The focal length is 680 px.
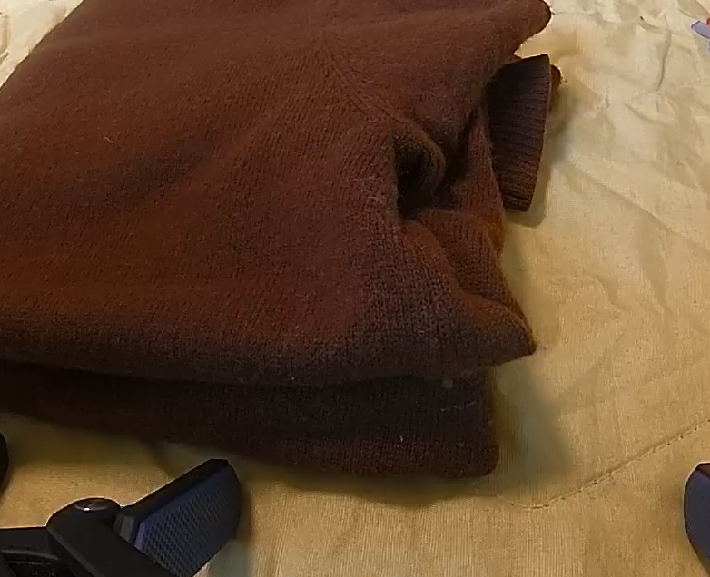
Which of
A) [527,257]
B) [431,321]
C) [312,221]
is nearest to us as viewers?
[431,321]

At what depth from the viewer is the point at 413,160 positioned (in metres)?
0.164

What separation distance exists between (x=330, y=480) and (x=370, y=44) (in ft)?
0.439

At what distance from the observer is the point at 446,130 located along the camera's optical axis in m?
0.178

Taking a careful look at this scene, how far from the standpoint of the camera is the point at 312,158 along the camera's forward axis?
0.165 m

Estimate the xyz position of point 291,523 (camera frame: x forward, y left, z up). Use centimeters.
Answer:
(14.4, 1.5, -5.1)

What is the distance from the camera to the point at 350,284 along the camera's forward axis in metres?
0.136

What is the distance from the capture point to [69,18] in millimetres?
288

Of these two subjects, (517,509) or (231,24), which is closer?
(517,509)

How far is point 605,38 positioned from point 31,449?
282 millimetres

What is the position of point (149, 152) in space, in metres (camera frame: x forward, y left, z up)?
(0.189, 0.060, 0.039)

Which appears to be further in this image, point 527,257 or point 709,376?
point 527,257

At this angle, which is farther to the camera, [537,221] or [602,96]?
[602,96]

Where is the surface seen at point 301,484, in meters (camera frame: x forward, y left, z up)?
(0.150, 0.013, -0.044)

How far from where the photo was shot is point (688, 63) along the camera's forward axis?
264 mm

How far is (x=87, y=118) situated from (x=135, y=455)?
0.364 feet

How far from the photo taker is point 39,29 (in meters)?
0.388

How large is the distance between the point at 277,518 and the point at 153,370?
1.67 inches

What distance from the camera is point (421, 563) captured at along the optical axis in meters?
0.134

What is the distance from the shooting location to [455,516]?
0.460 feet

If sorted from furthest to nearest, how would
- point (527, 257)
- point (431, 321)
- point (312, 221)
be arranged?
point (527, 257) → point (312, 221) → point (431, 321)

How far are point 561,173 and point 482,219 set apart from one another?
0.066m

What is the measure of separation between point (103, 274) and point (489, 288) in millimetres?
93
